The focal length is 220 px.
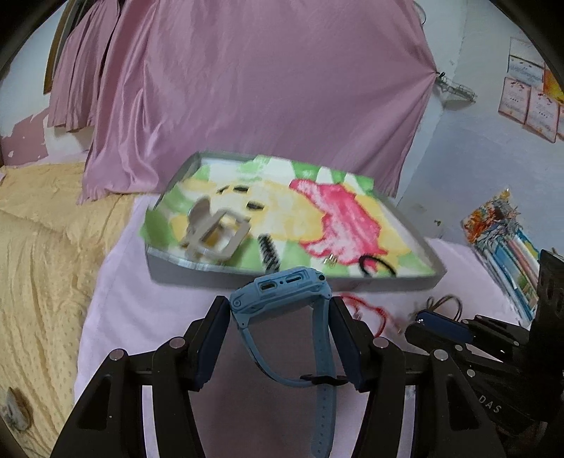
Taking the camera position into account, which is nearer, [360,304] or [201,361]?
[201,361]

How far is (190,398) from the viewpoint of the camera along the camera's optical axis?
104mm

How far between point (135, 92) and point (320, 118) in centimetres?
80.2

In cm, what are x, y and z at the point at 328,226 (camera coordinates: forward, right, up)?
(29.3, 6.8, 2.7)

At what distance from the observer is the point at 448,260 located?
344 mm

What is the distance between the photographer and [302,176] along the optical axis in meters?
0.36

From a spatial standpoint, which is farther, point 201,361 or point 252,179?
point 252,179

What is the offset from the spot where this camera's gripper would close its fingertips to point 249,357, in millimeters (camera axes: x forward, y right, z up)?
(9, -21, -45)

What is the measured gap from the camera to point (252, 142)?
0.86 meters

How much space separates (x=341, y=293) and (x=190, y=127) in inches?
32.75

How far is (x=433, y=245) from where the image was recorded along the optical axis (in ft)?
1.21

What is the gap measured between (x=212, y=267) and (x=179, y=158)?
2.435 ft

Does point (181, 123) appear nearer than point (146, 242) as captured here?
No

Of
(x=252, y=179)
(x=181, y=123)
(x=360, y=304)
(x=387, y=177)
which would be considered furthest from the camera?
(x=387, y=177)

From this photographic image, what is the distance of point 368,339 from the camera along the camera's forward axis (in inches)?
3.08

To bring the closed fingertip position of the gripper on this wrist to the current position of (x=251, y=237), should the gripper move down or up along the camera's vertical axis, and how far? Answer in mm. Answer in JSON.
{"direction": "up", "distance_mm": 43}

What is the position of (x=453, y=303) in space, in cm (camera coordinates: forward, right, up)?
(24.8, 27.3, -9.0)

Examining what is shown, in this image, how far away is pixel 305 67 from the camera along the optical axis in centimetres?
68.7

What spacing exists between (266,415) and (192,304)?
0.328 feet

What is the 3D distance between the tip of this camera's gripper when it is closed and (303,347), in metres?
0.05

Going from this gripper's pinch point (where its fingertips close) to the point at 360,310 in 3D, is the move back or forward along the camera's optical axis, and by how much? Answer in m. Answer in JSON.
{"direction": "forward", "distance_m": 0.063}

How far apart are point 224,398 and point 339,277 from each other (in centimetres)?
12.8

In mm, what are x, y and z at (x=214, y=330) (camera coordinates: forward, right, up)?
(89, -29, -38)

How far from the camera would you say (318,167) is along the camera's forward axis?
0.38 meters

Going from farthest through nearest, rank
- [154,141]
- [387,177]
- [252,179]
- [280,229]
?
[387,177], [154,141], [252,179], [280,229]

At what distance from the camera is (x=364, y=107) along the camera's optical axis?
0.83m

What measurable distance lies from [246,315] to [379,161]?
1.19m
